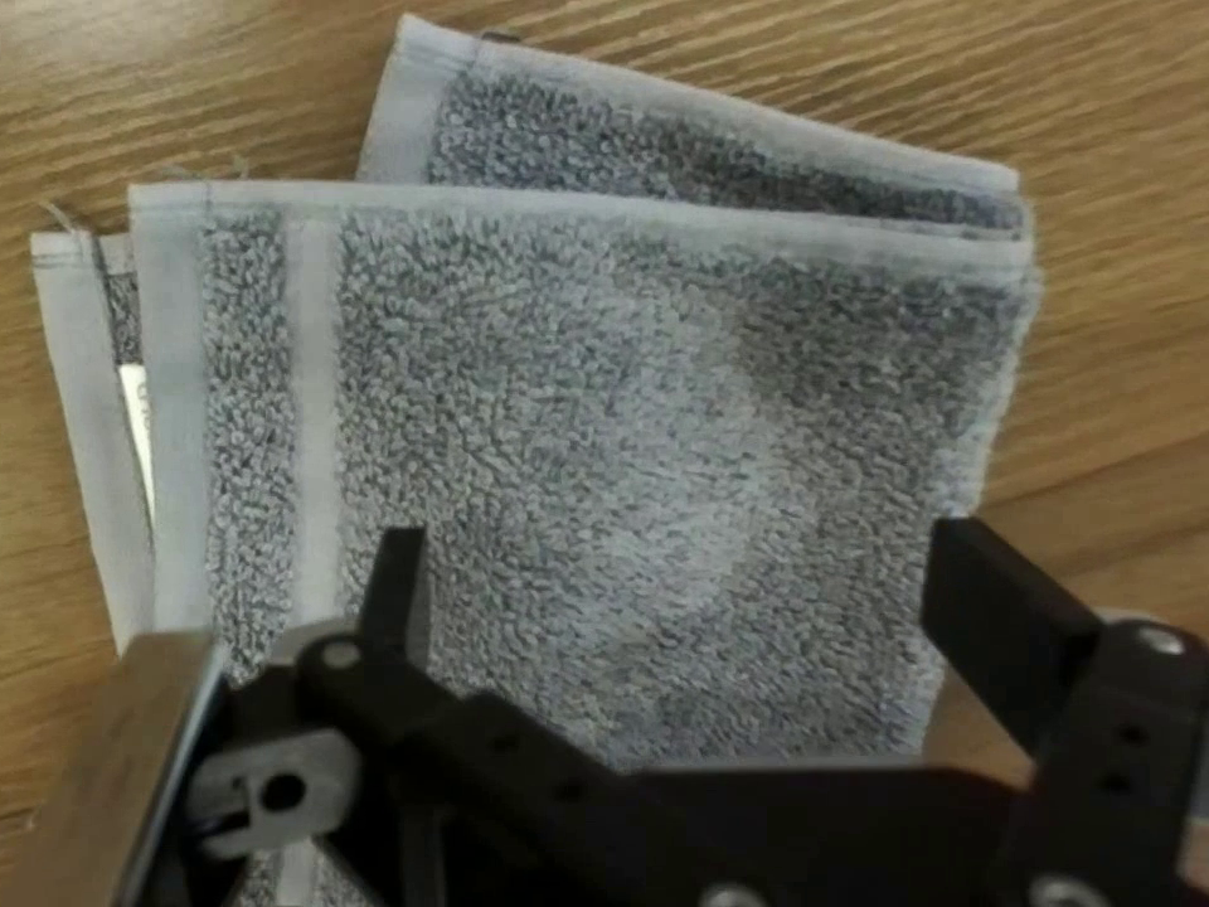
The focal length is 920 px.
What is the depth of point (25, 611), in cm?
22.9
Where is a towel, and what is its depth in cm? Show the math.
Pixel: (668, 394)
Endpoints: (196, 447), (965, 510)
Size in pixels = √((965 − 196)² + (510 − 447)²) = 772 px
Physical size ≈ 17.5 cm
Distance from the camera = focal length × physical size / size in pixels = 920 × 17.5 / 772 = 20.9 cm
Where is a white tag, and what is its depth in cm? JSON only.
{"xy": [136, 398], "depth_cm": 20.6}
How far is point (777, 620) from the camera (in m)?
0.22
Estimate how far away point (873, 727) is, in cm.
23.3
